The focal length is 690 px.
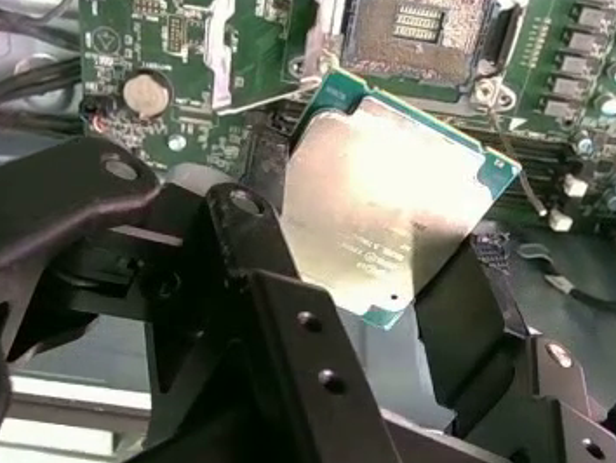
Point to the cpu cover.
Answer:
(223, 30)

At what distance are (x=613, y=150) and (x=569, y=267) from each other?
0.192 ft

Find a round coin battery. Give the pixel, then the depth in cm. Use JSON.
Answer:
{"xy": [145, 94], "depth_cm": 31.1}

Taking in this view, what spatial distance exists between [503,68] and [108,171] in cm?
23.2

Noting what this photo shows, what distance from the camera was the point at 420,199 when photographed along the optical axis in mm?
144

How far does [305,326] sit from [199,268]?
0.025 meters

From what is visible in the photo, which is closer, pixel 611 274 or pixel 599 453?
pixel 599 453

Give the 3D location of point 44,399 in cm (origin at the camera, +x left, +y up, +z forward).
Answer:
(8.3, -5.3, 21.6)

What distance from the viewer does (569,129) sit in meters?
0.317

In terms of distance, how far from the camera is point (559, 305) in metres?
0.306

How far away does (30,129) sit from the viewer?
346 millimetres

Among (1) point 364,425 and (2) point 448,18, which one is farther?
(2) point 448,18

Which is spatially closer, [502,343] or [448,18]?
[502,343]

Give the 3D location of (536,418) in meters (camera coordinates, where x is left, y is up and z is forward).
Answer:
(-0.034, -0.028, 0.100)

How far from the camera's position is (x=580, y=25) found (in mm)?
288

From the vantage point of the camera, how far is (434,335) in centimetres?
14.8

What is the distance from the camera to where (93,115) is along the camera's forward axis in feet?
1.023

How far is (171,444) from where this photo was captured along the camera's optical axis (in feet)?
0.236

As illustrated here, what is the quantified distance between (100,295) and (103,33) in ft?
0.745
